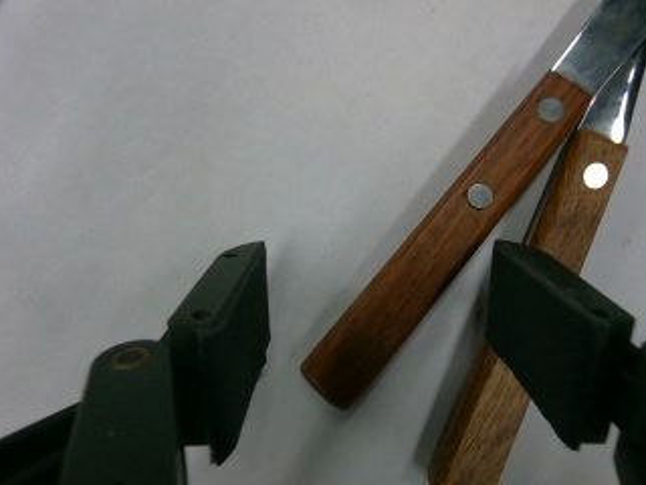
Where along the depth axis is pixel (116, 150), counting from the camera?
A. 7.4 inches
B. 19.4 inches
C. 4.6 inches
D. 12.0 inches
C.
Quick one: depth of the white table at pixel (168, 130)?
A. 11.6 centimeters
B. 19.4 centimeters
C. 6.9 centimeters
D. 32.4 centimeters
A.
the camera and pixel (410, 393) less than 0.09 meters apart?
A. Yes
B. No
B.
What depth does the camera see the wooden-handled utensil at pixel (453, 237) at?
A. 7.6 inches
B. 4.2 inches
B.
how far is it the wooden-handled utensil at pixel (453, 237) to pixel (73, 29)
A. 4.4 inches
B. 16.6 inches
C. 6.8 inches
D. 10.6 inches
A.
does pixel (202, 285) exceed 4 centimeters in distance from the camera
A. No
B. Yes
B.
